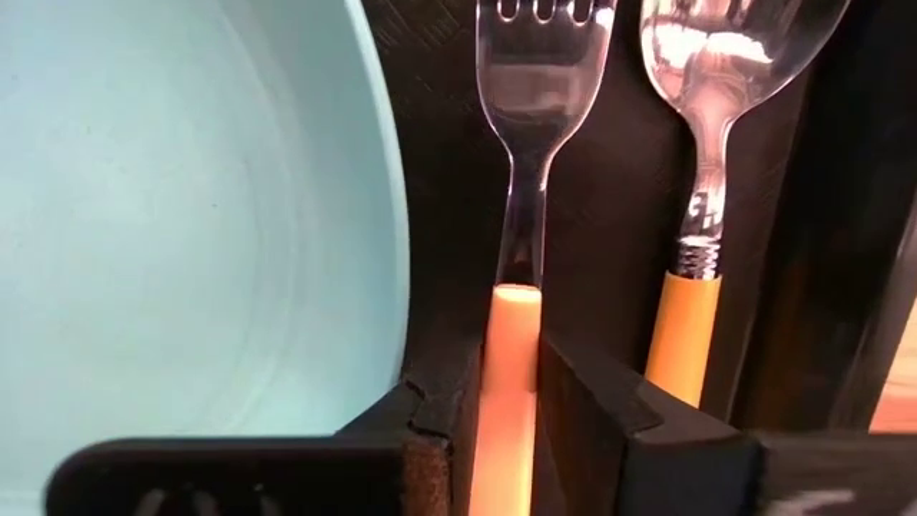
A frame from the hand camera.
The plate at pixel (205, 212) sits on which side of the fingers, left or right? I'd say left.
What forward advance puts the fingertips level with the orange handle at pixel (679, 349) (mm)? Still 9 mm.
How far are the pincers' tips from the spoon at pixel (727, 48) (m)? 0.079 m, roughly.
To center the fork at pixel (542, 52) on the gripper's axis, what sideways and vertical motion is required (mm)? The sideways and vertical offset from the gripper's axis to the fork at pixel (542, 52) is 5 mm to the right and 62 mm up.
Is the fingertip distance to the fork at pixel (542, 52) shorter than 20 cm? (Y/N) Y.
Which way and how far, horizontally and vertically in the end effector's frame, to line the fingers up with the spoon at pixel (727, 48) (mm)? It's 45 mm to the right and 63 mm up in the gripper's frame.
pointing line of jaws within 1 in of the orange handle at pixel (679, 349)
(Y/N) N.
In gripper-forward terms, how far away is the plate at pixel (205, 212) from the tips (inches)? The plate at pixel (205, 212) is 0.9 in ahead.
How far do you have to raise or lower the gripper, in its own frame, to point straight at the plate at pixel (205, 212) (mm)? The up/down offset of the plate at pixel (205, 212) from the tool axis, in the gripper's own frame, is 24 mm up.
